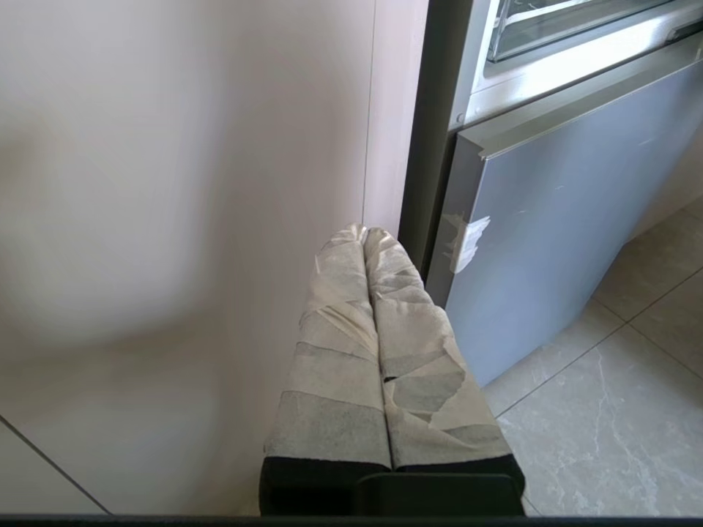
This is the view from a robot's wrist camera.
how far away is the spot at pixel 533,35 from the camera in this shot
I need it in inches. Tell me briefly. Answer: The distance from the camera to the spot at pixel 533,35 is 24.6 inches.
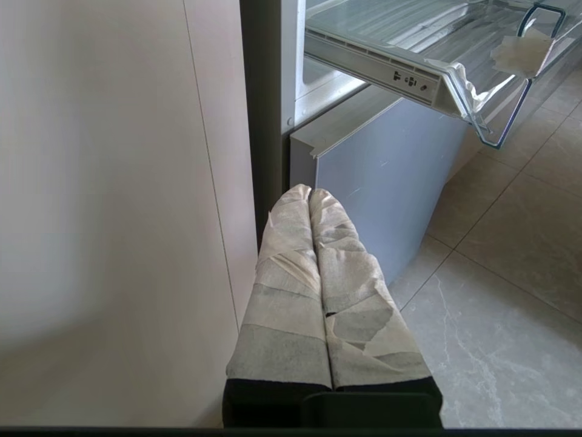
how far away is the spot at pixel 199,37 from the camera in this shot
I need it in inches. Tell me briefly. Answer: The distance from the camera to the spot at pixel 199,37 is 14.9 inches.
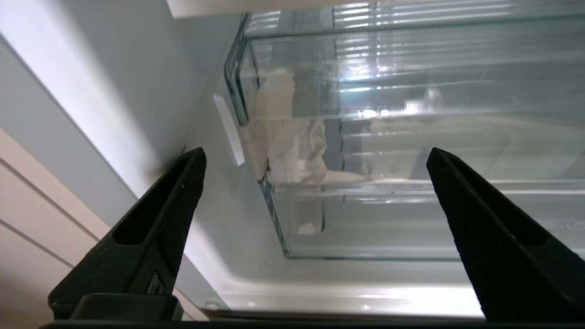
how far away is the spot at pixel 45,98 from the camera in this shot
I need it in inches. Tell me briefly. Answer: The distance from the camera to the spot at pixel 45,98 is 3.9 inches.
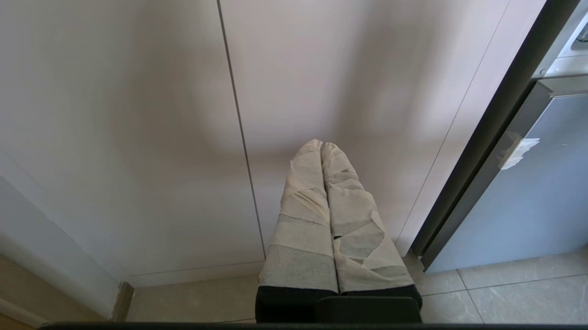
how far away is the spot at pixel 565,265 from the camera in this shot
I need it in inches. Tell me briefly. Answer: The distance from the camera to the spot at pixel 565,265 is 44.2 inches.
